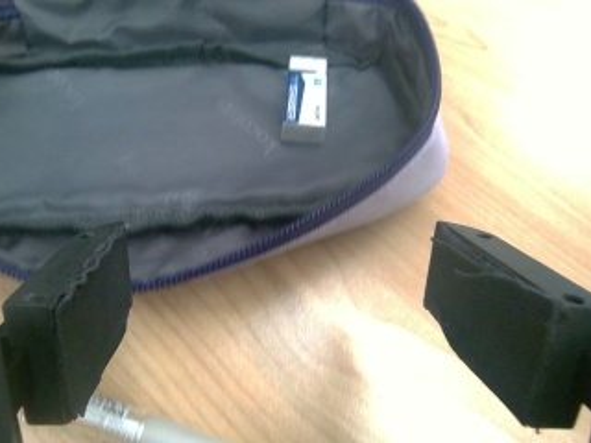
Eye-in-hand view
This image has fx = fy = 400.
- Tell me the width of the eraser at (305, 98) in the real world.
- 0.016 meters.
- Give me the depth of the eraser at (305, 98).
a. 0.104 meters
b. 0.170 meters
- b
